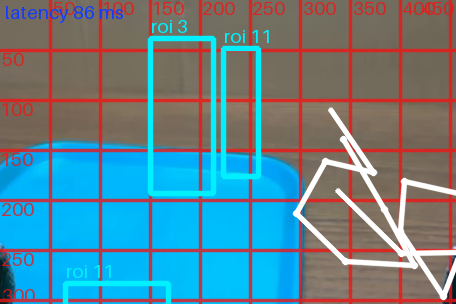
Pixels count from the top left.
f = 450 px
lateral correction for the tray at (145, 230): left
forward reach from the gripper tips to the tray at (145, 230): 23.1 centimeters
